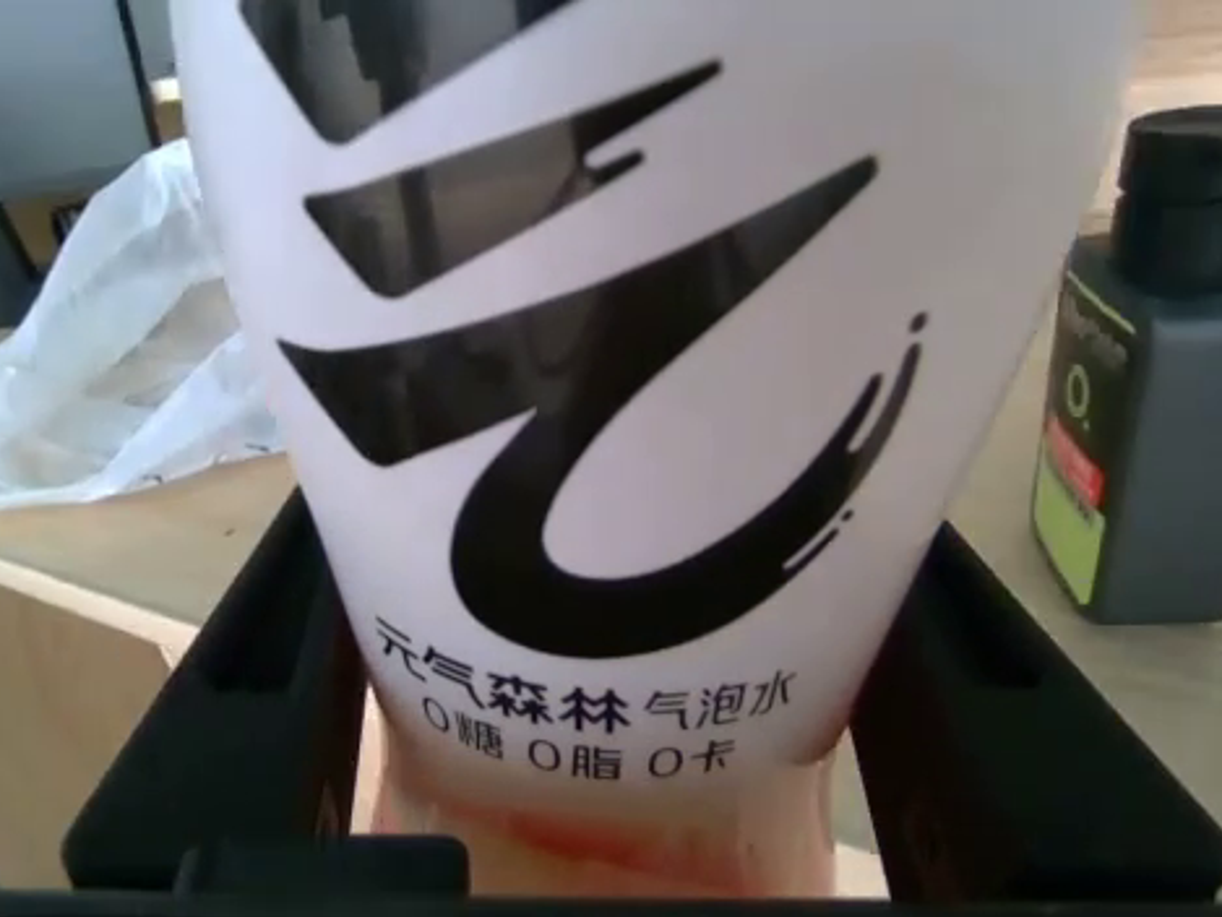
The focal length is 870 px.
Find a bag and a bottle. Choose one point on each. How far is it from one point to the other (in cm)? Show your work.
Bag: pixel (110, 402), depth ≈ 57.3 cm
Bottle: pixel (1189, 321), depth ≈ 19.8 cm
Difference across the image ≈ 43.2 cm
Depth difference = 57.3 - 19.8 = 37.5 cm
Total distance = sqrt(difference across the image^2 + depth difference^2) = sqrt(43.2^2 + 37.5^2) = 57.2 cm
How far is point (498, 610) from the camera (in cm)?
7.1
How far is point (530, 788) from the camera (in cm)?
8.6
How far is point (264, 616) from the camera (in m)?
0.09
